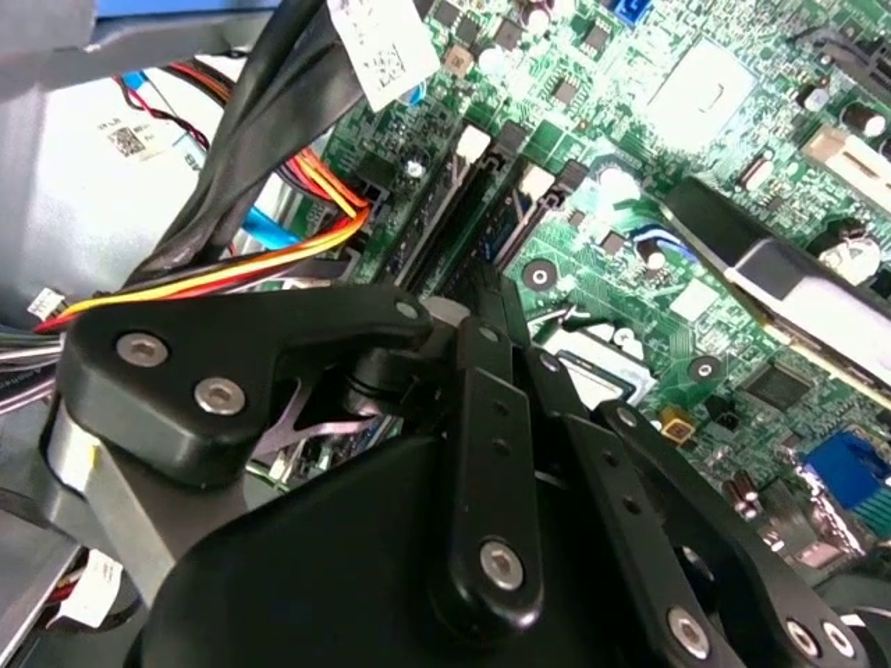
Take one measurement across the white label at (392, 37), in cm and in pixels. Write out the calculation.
Real size ~ 1.2 cm
Endpoints: (350, 57), (422, 24)
Size in pixels = sqrt((422 - 350)**2 + (57 - 24)**2) = 79 px
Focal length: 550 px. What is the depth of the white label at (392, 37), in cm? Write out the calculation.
Depth = focal length * real size / size in pixels = 550 * 1.2 / 79 = 8.4 cm
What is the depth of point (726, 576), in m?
0.093
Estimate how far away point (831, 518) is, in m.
0.219
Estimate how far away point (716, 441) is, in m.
0.225
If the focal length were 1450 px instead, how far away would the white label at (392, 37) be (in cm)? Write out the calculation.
Depth = focal length * real size / size in pixels = 1450 * 1.2 / 79 = 22.0 cm
